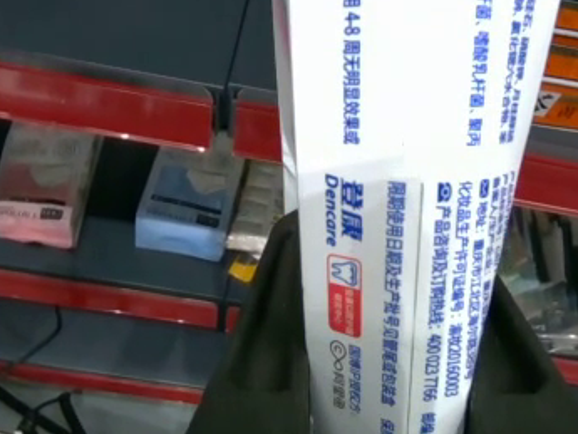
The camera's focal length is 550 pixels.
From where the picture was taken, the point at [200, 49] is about three hundred eighty-eight millimetres away.
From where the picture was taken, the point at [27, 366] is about one thousand fifty-one millimetres away.
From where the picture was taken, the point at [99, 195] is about seven hundred eighty-seven millimetres away.
